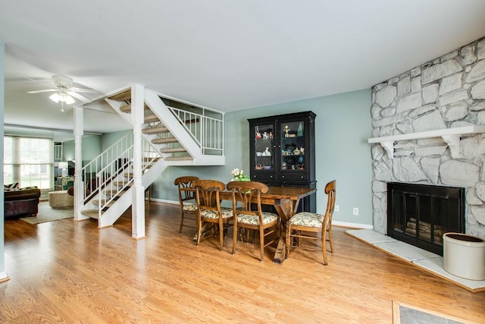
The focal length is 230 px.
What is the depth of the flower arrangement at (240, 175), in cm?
320.1
